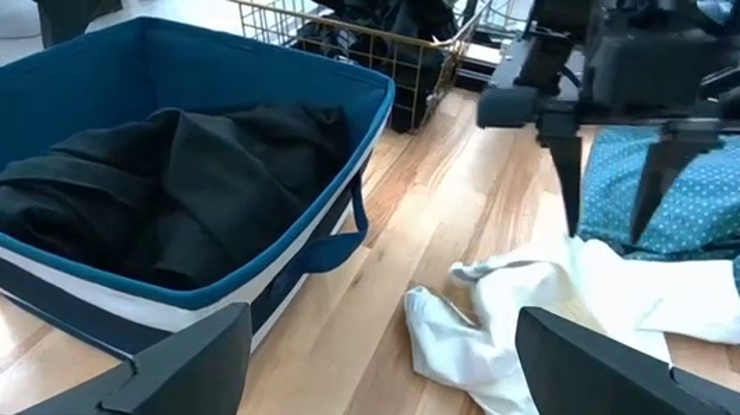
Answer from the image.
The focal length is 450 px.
the teal-green dotted cloth at 719,217 fingertip range = 17.7 inches.
the black cloth at 165,195 side relative to gripper (left/right) = Left.
the black cloth at 165,195 along-axis offset from the gripper tips = 9.5 inches.
